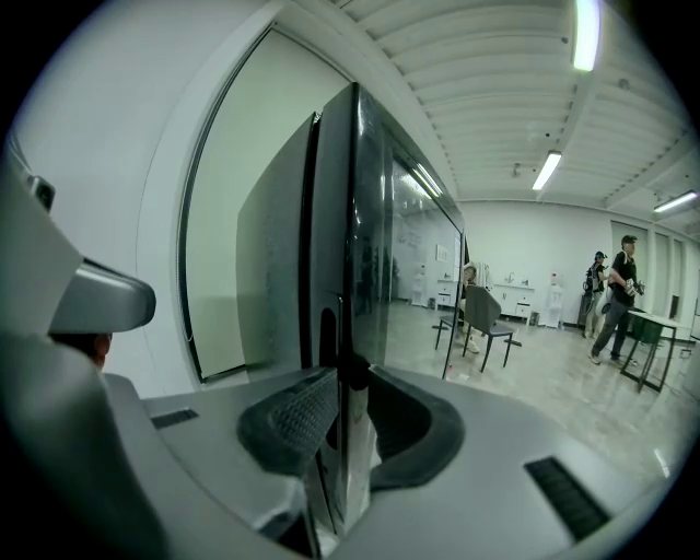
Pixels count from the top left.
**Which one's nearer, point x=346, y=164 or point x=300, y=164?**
Point x=346, y=164.

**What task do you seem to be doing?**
I seem to be gripping or reaching for the edge of a tall, dark, glossy panel, perhaps to move it.

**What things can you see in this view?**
I can see a tall glossy dark panel between two gripper fingers, dark chairs, a table, a few people and ceiling lights.

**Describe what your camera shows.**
A fisheye view shows a gripper at the edge of a tall, shiny dark panel in a white room, with people, chairs and a table in the background.

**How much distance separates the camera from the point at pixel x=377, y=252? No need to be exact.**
104 millimeters.

